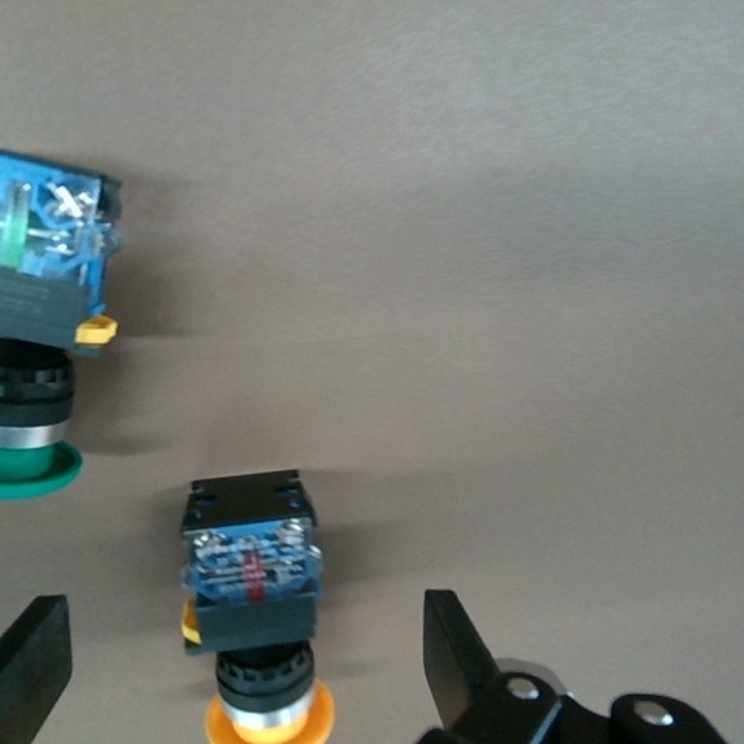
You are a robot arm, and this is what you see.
Operator: Tell me how the hand must move, in its own frame, to be at the yellow-capped button near <254, 595>.
Robot: 0.1 cm right, then 0.5 cm up, then 0.5 cm back.
